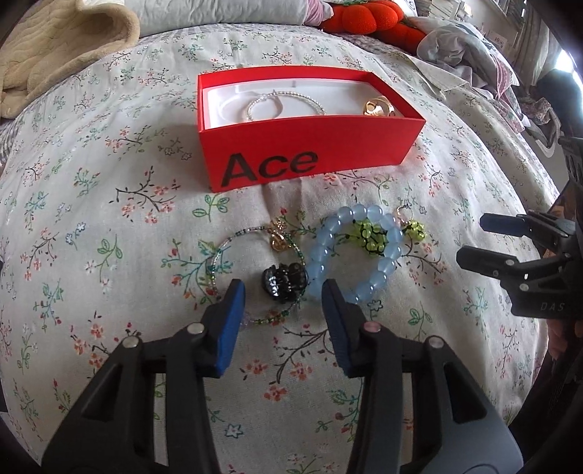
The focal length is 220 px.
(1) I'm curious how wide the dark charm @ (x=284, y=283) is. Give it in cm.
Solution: Probably around 2.5 centimetres.
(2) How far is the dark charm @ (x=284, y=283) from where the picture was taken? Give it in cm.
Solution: About 11.8 centimetres from the camera.
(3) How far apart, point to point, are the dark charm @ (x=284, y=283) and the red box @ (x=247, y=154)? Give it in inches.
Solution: Somewhere around 3.2 inches.
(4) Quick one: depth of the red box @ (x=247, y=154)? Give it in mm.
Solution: The camera is 135 millimetres from the red box @ (x=247, y=154).
